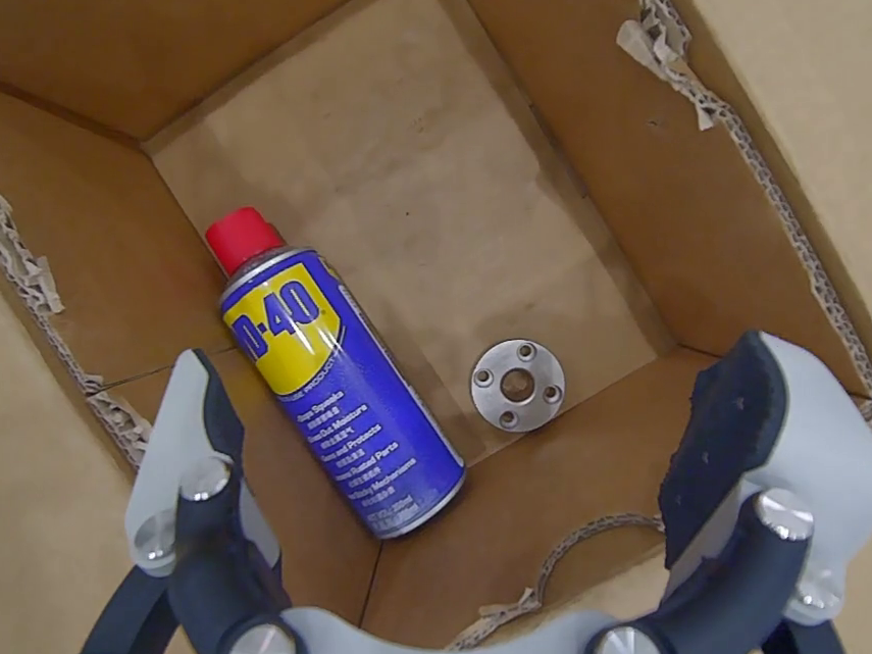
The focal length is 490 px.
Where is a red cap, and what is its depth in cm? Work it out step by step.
Pixel: (243, 239)
Edge pixels: (213, 253), (268, 222)
Span in pixels = √((268 - 213)² + (253 - 222)²) = 63 px
Real span ≈ 3.3 cm
Distance = focal length · real span / span in pixels = 490 · 3.3 / 63 = 25.7 cm
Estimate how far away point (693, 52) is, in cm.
14.8
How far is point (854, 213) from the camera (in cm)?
14.4
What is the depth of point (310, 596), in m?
0.21
